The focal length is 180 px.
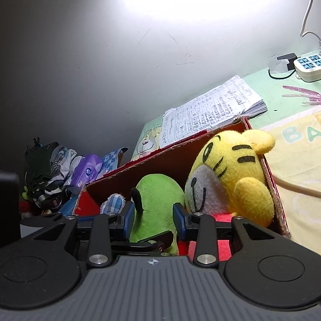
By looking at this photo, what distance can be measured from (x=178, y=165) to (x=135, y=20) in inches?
18.59

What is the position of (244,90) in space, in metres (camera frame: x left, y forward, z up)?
(-0.228, 0.438, 0.189)

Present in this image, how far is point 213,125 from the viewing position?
0.414m

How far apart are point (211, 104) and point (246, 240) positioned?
1.557 feet

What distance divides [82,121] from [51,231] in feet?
2.453

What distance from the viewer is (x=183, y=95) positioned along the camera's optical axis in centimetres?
59.8

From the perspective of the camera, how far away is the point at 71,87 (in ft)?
2.034

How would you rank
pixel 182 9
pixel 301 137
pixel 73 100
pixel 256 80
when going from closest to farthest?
pixel 301 137
pixel 182 9
pixel 256 80
pixel 73 100

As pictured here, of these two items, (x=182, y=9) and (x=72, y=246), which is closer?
(x=72, y=246)

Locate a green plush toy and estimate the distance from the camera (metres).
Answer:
(155, 197), 0.212 metres

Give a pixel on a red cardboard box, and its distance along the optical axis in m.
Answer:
[150, 160], 0.257 m

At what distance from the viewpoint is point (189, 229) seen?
91 mm

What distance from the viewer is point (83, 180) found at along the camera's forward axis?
0.607 m

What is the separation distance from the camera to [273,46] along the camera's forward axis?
1.345 feet

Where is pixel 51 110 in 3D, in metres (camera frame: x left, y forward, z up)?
(0.488, 0.705, 0.228)

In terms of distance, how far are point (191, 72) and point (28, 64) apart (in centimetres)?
66.3

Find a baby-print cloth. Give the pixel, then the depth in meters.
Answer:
(301, 148), 0.249 meters

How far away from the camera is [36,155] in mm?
710

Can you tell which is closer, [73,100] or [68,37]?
[68,37]

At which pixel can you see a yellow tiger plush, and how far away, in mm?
(234, 170), 138 mm

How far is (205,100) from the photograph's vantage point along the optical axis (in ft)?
1.710
